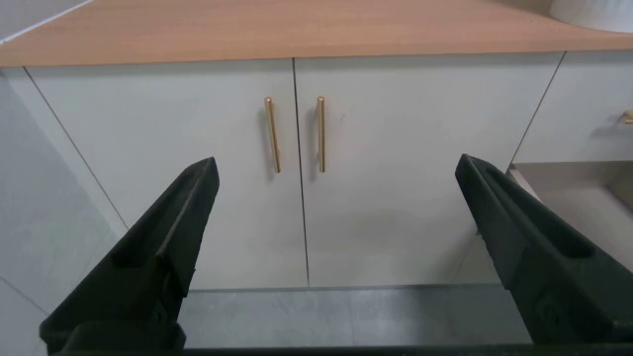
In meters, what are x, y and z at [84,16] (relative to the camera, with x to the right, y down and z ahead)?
(-0.436, -0.314, 0.593)

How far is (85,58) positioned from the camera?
17.74 inches

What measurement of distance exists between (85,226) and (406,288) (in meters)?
0.90

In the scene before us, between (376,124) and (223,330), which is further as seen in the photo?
(223,330)

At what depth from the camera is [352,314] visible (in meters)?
0.99

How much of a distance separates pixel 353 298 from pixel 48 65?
93.5 cm

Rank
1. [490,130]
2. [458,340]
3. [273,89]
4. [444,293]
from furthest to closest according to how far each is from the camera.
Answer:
[444,293], [458,340], [490,130], [273,89]

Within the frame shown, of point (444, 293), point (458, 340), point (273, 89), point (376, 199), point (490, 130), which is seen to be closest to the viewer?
point (273, 89)

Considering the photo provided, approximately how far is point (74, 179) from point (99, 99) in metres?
0.21

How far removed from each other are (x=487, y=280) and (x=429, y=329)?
22.3cm

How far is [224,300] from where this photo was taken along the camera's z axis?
40.59 inches

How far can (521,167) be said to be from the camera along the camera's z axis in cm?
74.8

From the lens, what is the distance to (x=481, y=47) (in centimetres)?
45.7

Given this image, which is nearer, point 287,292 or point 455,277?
point 455,277

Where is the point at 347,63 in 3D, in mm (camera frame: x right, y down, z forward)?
(46, -176, 474)

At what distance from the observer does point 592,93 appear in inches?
20.71

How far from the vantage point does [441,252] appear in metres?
0.83

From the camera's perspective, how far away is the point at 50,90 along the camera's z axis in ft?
1.60

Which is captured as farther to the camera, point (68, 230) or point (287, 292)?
point (287, 292)

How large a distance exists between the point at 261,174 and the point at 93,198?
1.155 feet

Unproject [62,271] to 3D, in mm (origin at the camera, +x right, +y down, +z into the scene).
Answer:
(-469, 163, 585)

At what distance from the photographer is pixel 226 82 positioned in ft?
1.60

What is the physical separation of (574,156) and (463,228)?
0.27 meters
